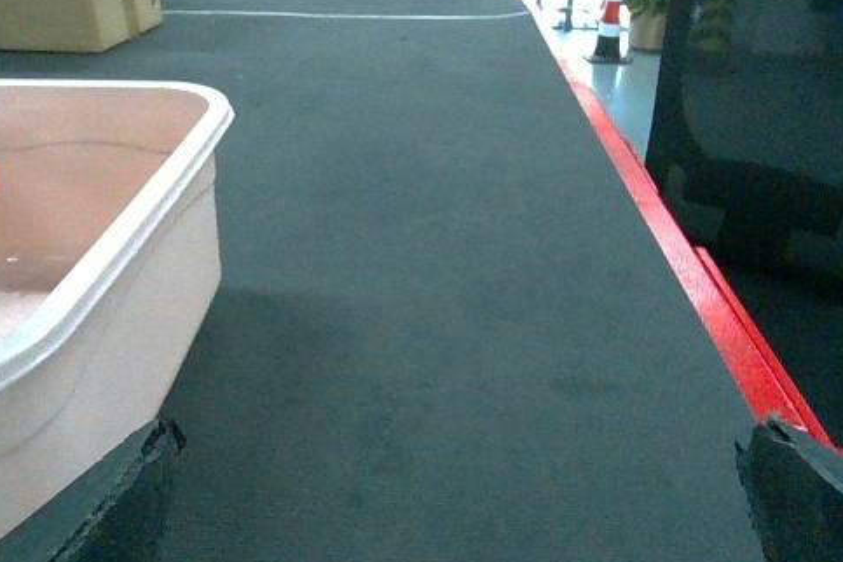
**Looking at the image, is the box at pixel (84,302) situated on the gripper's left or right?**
Left.

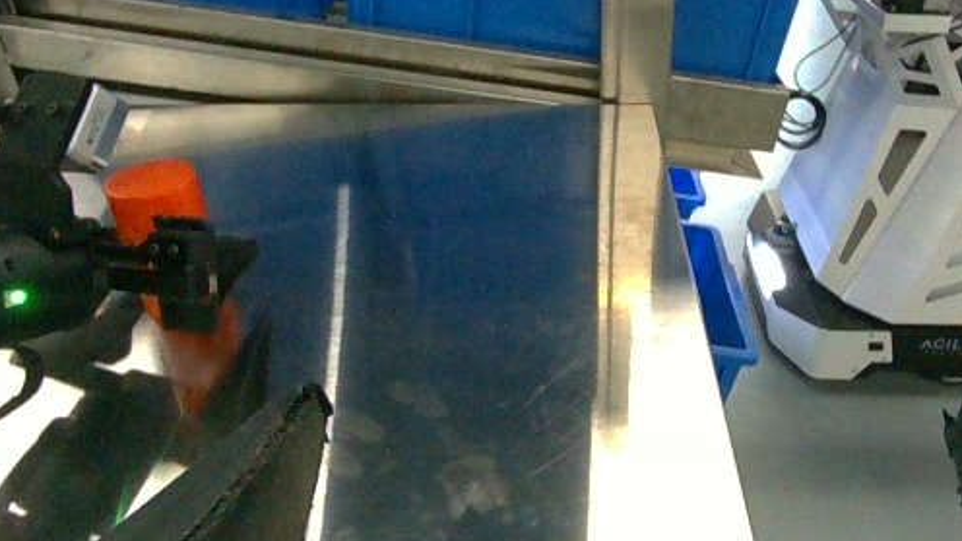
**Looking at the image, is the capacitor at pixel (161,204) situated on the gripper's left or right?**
Left.

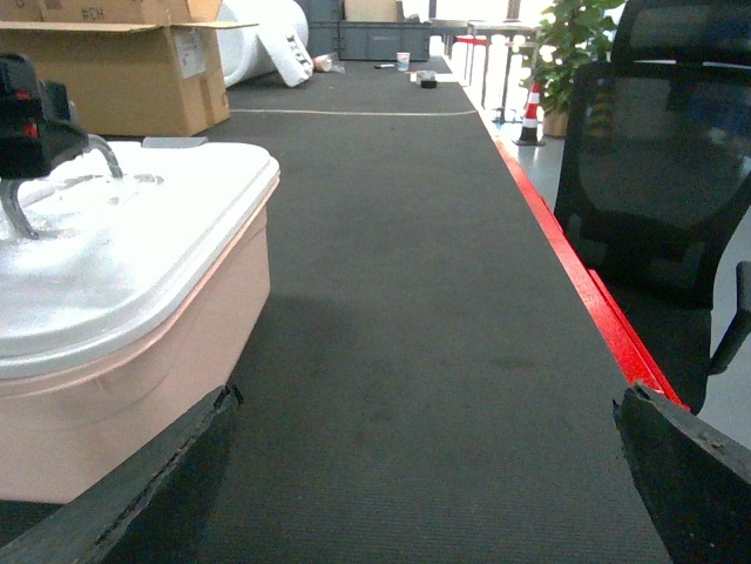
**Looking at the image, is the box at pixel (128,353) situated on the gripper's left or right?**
Left.

